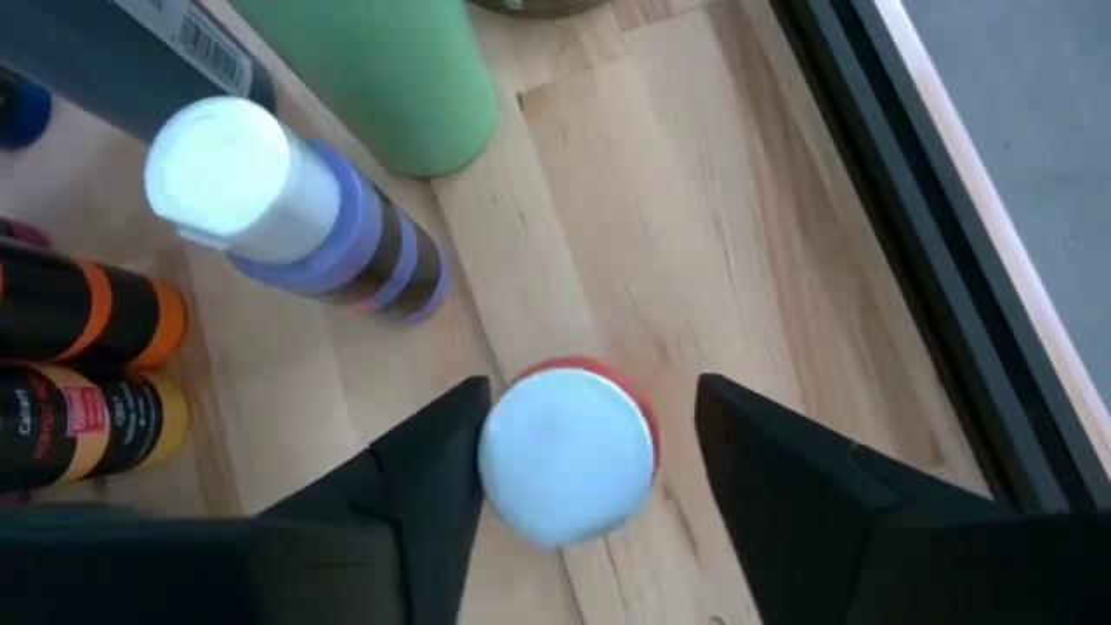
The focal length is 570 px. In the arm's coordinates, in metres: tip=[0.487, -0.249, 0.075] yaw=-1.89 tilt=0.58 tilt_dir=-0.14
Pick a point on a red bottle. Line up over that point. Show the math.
Red bottle: pixel (568, 460)
Where the gripper would land: (607, 403)
Gap right in the image ≈ -0.005 m
Gap up in the image ≈ -0.010 m
Image right, in the arm's axes = (cos(yaw), sin(yaw)) = (cos(-1.89), sin(-1.89)) = (-0.314, -0.949)
Image up, in the arm's axes = (-sin(yaw), cos(yaw)) = (0.949, -0.314)
Move = gap right × image right + gap up × image up = -0.005 × (-0.314, -0.949) + (-0.010) × (0.949, -0.314) = (-0.008, 0.008) m
Goal = tip + move = (0.487, -0.249) + (-0.008, 0.008) = (0.479, -0.241) m
Distance to move = √((-0.008)² + 0.008²) = 0.011 m
Lined up already (within 0.02 m)? 0.011 < 0.02, so yes
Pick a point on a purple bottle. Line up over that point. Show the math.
Purple bottle: pixel (330, 235)
Where the gripper would land: (607, 403)
Gap right in the image ≈ -0.056 m
Gap up in the image ≈ 0.034 m
Image right, in the arm's axes = (cos(yaw), sin(yaw)) = (cos(-1.89), sin(-1.89)) = (-0.314, -0.949)
Image up, in the arm's axes = (-sin(yaw), cos(yaw)) = (0.949, -0.314)
Move = gap right × image right + gap up × image up = -0.056 × (-0.314, -0.949) + 0.034 × (0.949, -0.314) = (0.050, 0.042) m
Goal = tip + move = (0.487, -0.249) + (0.050, 0.042) = (0.537, -0.207) m
Distance to move = √(0.050² + 0.042²) = 0.065 m
Lined up already (within 0.02 m)? 0.065 ≥ 0.02, so no
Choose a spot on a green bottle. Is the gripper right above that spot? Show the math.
Green bottle: pixel (375, 70)
Where the gripper would land: (607, 403)
Gap right in the image ≈ -0.053 m
Gap up in the image ≈ 0.078 m
Image right, in the arm's axes = (cos(yaw), sin(yaw)) = (cos(-1.89), sin(-1.89)) = (-0.314, -0.949)
Image up, in the arm's axes = (-sin(yaw), cos(yaw)) = (0.949, -0.314)
Move = gap right × image right + gap up × image up = -0.053 × (-0.314, -0.949) + 0.078 × (0.949, -0.314) = (0.091, 0.026) m
Goal = tip + move = (0.487, -0.249) + (0.091, 0.026) = (0.578, -0.223) m
Distance to move = √(0.091² + 0.026²) = 0.095 m
Lined up (within 0.02 m)? 0.095 ≥ 0.02, so no
